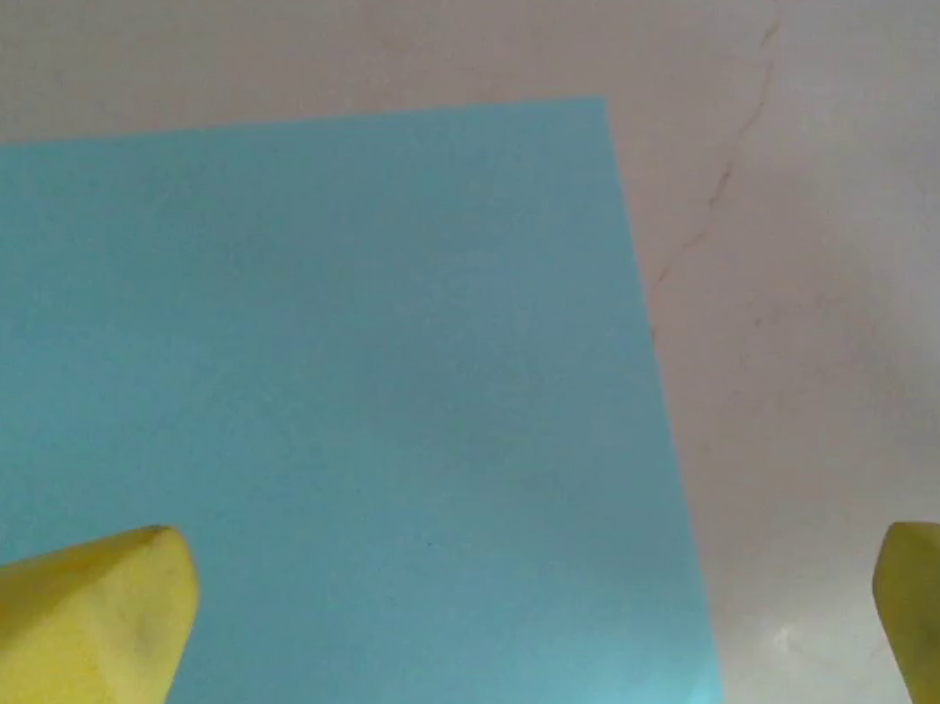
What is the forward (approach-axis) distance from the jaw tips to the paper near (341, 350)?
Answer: 8.2 centimeters.
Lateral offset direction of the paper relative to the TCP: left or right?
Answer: Left.
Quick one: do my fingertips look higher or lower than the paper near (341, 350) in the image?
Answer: Lower.
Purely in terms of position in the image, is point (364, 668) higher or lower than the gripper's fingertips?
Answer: Lower.
